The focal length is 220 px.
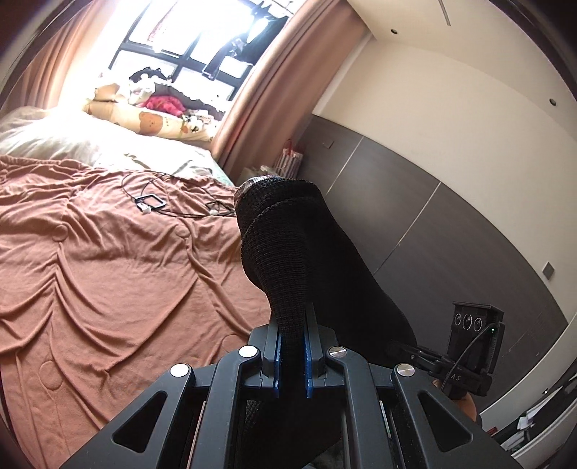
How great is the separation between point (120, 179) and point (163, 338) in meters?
0.64

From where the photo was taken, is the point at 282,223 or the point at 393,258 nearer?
the point at 282,223

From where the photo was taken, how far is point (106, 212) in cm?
45.2

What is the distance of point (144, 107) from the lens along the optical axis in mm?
1050

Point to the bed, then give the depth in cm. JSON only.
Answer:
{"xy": [108, 271], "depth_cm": 37.8}

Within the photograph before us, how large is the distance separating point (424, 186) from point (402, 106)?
0.67 m

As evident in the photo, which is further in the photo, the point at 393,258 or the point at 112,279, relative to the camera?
the point at 393,258

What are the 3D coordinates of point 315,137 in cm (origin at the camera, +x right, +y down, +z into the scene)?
(21.8, -98.0, 176.7)

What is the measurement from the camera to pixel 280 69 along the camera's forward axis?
121.2cm

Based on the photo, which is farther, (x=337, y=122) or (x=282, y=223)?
(x=337, y=122)

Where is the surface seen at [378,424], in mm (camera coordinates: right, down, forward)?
(24, 47, 43)

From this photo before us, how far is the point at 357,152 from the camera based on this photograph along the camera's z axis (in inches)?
60.20

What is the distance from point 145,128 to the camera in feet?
3.54

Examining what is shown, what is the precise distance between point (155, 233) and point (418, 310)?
57.72 inches

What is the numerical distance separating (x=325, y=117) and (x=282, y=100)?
0.45 metres

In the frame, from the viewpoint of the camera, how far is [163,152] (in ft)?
3.22

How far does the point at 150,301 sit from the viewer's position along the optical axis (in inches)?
15.63

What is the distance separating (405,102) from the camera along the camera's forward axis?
1.24 meters
